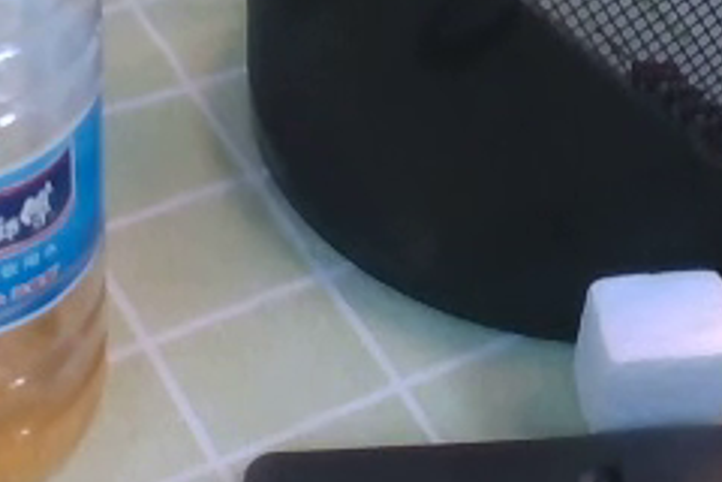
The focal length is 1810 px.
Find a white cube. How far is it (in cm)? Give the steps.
Location: (663, 347)
Edges: (655, 275), (664, 422)
Size in the image = √((664 − 655)² + (422 − 275)²) = 147 px
Actual size ≈ 3.3 cm
Depth = focal length × actual size / size in the image = 1810 × 3.3 / 147 = 40.6 cm
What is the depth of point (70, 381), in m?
0.39
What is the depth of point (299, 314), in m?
0.44
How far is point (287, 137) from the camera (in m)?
0.46
